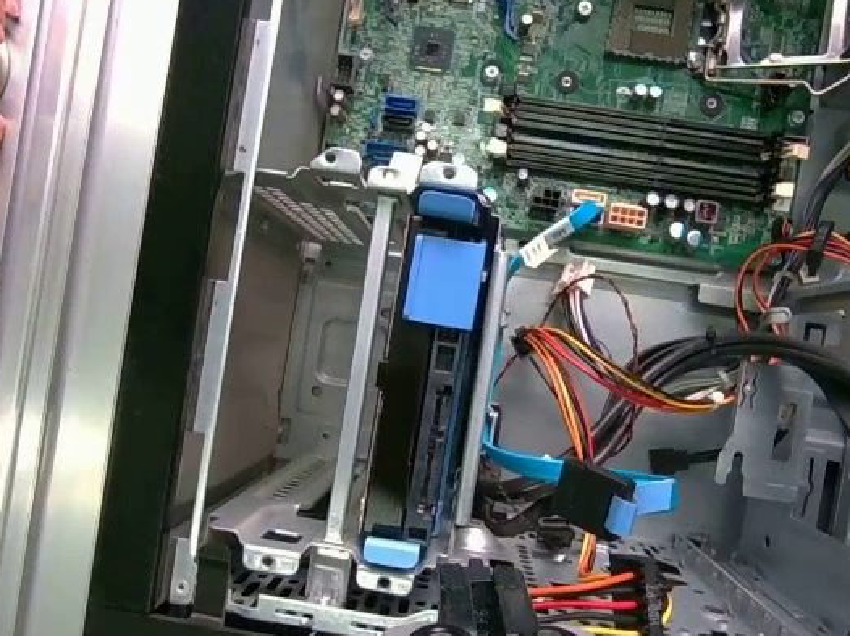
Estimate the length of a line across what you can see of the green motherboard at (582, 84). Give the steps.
Physical span: about 24.2 cm
Edge pixels: (339, 53), (807, 113)
Apparent span = sqrt((807 - 339)^2 + (113 - 53)^2) = 472 px
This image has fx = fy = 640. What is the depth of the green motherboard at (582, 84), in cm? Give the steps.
Distance = focal length * physical span / apparent span = 640 * 24.2 / 472 = 32.8 cm
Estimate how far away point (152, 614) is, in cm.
18.1
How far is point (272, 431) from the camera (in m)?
0.33
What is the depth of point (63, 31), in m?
0.36
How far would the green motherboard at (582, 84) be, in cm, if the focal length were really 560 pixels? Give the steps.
Distance = focal length * physical span / apparent span = 560 * 24.2 / 472 = 28.7 cm
